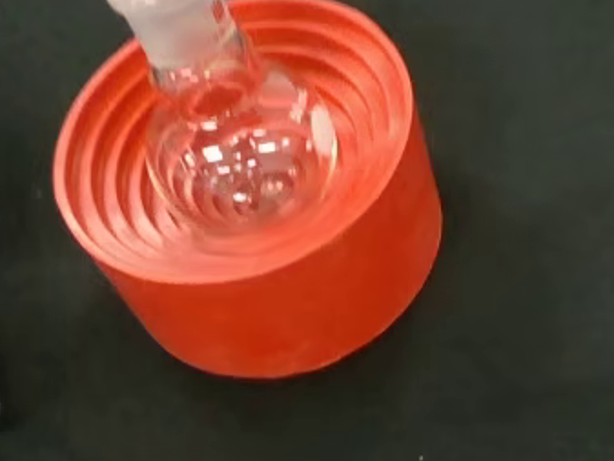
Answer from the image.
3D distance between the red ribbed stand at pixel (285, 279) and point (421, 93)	9.9 centimetres
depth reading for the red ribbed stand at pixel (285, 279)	25.9 centimetres
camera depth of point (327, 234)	25.7 centimetres
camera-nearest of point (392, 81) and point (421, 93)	Point (392, 81)
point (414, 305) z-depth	29.8 centimetres
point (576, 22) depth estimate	33.4 centimetres
